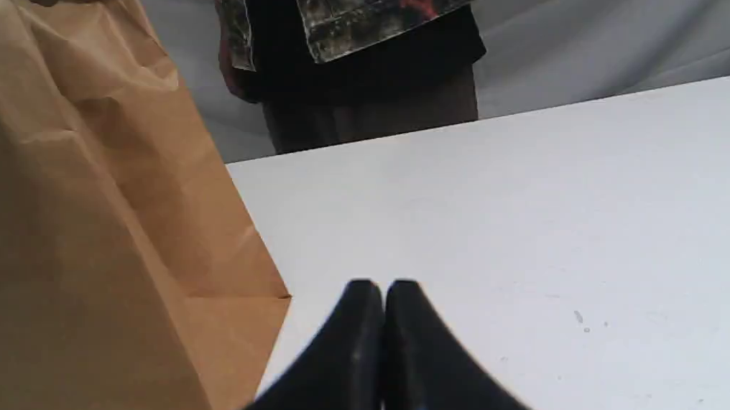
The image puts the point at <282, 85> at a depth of 81 cm.
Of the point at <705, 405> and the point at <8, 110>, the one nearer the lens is the point at <8, 110>.
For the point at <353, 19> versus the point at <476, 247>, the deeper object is the point at <353, 19>.
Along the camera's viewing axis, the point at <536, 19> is 105 cm out.
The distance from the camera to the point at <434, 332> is 9 cm.
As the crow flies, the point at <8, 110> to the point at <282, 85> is 57 cm.
